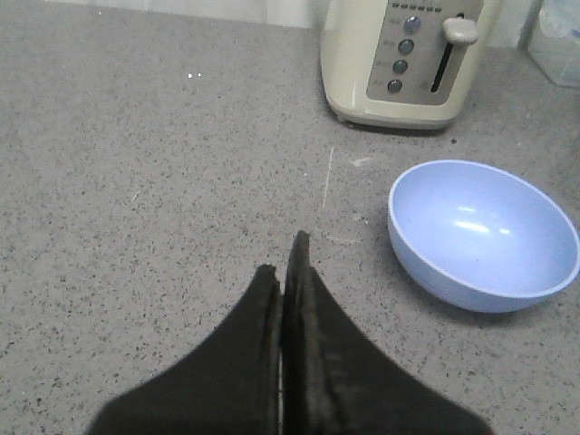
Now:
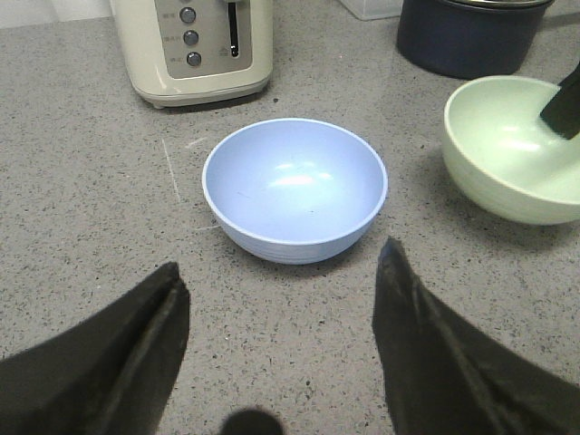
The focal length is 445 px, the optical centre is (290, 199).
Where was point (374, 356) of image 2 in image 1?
[522, 427]
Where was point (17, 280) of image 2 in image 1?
[203, 235]
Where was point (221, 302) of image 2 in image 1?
[374, 316]
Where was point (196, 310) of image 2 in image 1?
[349, 315]
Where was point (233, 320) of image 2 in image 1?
[383, 337]
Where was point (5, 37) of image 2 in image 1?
[222, 27]
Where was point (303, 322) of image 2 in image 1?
[452, 365]
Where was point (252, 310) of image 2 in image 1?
[403, 335]
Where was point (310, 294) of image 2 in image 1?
[463, 340]
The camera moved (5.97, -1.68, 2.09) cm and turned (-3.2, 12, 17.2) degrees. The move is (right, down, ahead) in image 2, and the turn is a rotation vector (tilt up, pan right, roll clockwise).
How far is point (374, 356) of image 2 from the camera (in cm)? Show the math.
Match in image 1: (522, 427)
Lens distortion: small
Without the rotation = (522, 427) rotated by (3.2, -12, -17.2) degrees = (457, 322)
Disparity in x = 457 - 374 = 83 px
Pixels from centre = 457 - 290 = 167 px
Depth = (focal length * move right - pixels from centre * move ahead) / disparity = (445 * 5.97 - 167 * 2.09) / 83 = (2656.65 - 349.03) / 83 = 2307.62 / 83 = 27.8 cm
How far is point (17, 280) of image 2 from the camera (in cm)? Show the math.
Match in image 1: (203, 235)
Lens distortion: small
Without the rotation = (203, 235) rotated by (3.2, -12, -17.2) degrees = (115, 252)
Disparity in x = 115 - 17 = 98 px
Pixels from centre = 115 - 290 = -175 px
Depth = (focal length * move right - pixels from centre * move ahead) / disparity = (445 * 5.97 - (-175) * 2.09) / 98 = (2656.65 - (-365.75)) / 98 = 3022.4 / 98 = 30.8 cm
